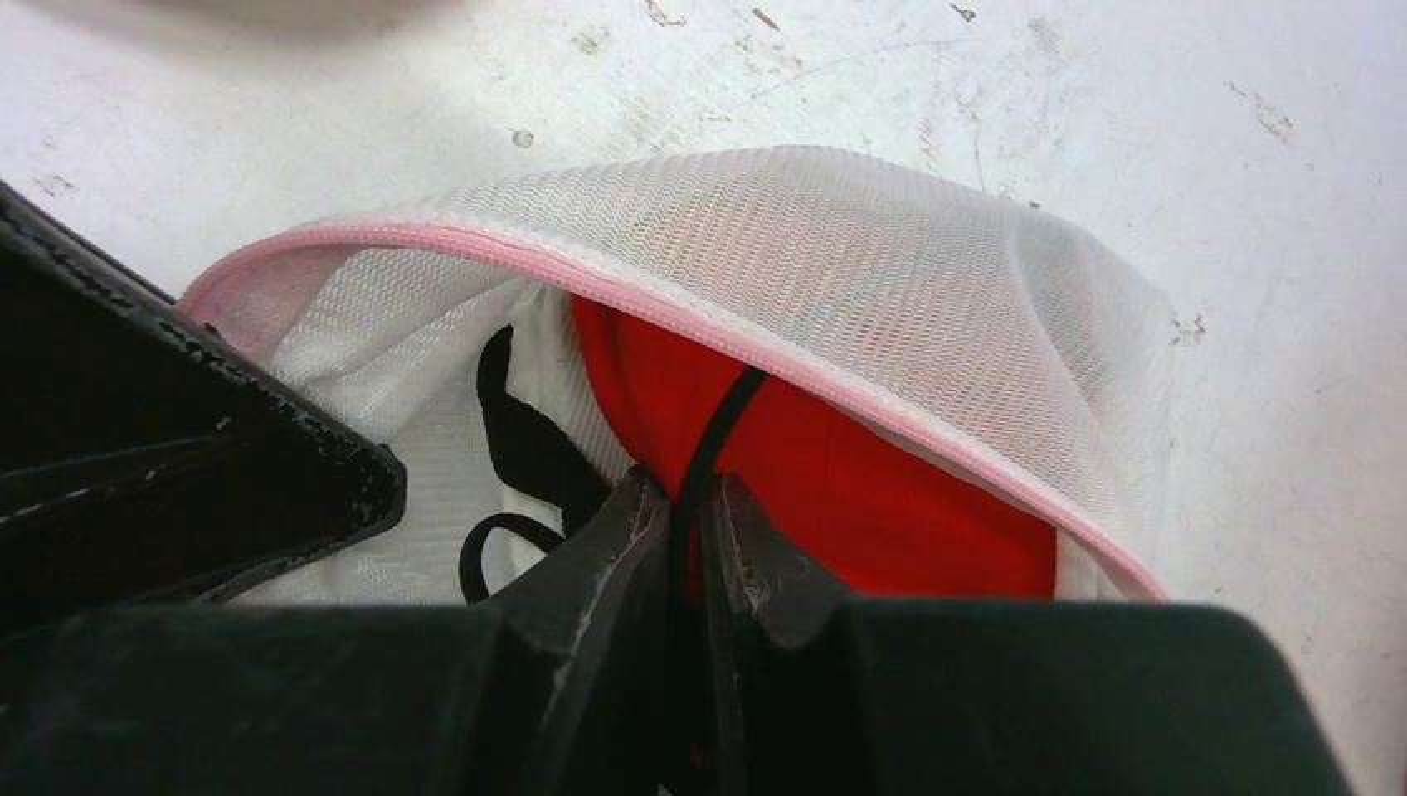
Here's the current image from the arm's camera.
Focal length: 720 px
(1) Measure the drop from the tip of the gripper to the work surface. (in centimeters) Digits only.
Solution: 5.9
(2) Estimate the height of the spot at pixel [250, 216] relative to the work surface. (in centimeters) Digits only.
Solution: 0.0
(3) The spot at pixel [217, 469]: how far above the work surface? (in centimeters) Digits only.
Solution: 9.5
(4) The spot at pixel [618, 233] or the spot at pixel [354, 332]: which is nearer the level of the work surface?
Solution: spot at pixel [354, 332]
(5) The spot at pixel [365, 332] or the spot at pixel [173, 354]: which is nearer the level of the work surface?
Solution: spot at pixel [365, 332]
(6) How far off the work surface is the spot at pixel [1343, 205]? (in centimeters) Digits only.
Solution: 0.0
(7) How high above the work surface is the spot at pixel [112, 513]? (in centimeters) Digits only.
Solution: 10.1
